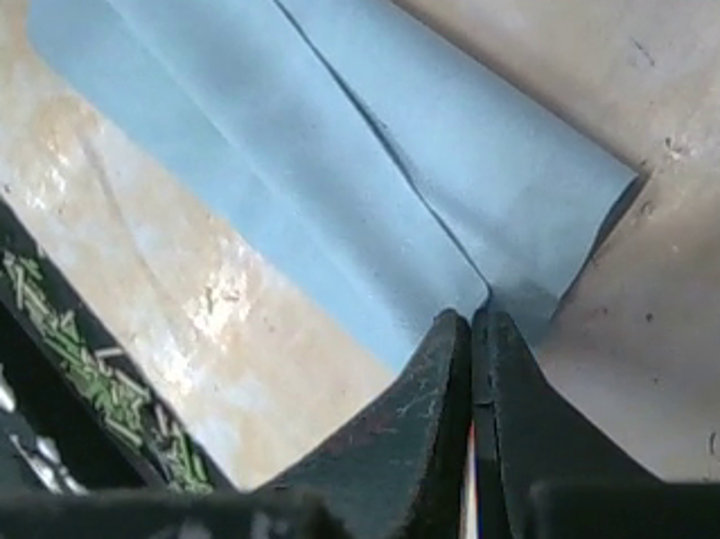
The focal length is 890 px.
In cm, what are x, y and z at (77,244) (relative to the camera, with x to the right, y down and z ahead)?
(-6.4, -0.6, 21.5)

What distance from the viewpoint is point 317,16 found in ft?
0.51

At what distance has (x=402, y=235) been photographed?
156mm

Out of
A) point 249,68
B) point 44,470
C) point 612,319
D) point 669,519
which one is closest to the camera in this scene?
point 669,519

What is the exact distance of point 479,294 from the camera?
150 millimetres

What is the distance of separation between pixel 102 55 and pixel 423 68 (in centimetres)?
8.2

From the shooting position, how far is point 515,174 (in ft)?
0.46

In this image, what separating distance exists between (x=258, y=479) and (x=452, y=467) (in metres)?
0.12

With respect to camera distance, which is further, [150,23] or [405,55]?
[150,23]

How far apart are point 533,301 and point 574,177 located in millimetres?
22

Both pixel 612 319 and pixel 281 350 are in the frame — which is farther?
pixel 281 350

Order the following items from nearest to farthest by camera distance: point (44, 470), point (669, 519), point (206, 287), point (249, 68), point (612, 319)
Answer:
point (669, 519) → point (612, 319) → point (249, 68) → point (206, 287) → point (44, 470)

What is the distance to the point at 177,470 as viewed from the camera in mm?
241

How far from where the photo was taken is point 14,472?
251 mm

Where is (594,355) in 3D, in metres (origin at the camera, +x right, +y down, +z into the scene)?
(0.039, 0.014, 0.143)

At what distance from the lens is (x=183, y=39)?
0.571 ft

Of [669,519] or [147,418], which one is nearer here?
[669,519]

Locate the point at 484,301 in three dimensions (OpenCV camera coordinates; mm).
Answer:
(21, 5, 150)

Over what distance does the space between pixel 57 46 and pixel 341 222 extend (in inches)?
3.34

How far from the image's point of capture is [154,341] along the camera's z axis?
20.8 centimetres

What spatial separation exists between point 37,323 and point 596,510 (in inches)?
9.68

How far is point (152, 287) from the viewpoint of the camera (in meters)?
0.20

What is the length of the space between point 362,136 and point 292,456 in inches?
2.86
